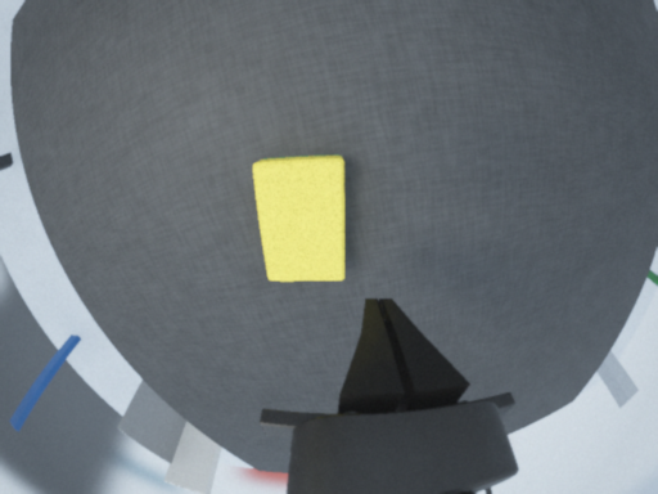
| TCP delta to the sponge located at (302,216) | 4.5 cm to the left, 1.6 cm up, 7.8 cm forward |
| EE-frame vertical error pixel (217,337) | 15.1 cm down |
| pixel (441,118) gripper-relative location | 6.3 cm to the right, 9.3 cm up, 10.6 cm forward |
